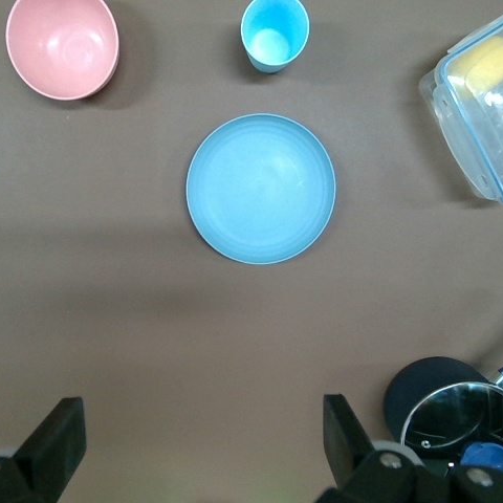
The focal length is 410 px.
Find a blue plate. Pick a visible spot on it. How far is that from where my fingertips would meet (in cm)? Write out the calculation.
Where the fingertips would meet: pixel (205, 400), depth ≈ 16.4 cm
Blue plate: pixel (261, 175), depth ≈ 55.2 cm
Ahead = object depth − fingertip depth = 55.2 − 16.4 = 38.8 cm
Right of the fingertips ≈ 5.1 cm
Down from the fingertips ≈ -16.5 cm
Straight-line distance = √(ahead² + right² + down²) = √(38.8² + 5.1² + (-16.5)²) = 42.5 cm
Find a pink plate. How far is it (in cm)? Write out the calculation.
Position in the image: (60, 41)
Edge pixels: (8, 50), (117, 50)
Span in pixels = 117 − 8 = 109 px
Actual span ≈ 12.9 cm
Distance from the camera = focal length × actual span ÷ span in pixels = 410 × 12.9 ÷ 109 = 48.5 cm
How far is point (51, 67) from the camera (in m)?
0.521
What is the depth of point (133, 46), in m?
0.531
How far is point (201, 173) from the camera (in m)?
0.550
